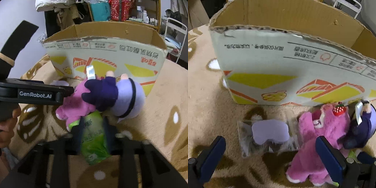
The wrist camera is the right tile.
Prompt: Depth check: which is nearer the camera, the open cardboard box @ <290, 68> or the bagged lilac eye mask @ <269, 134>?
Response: The open cardboard box.

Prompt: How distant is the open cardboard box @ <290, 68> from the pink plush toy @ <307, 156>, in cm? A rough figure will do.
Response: 9 cm.

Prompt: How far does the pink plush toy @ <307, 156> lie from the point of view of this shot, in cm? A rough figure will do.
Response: 11 cm.

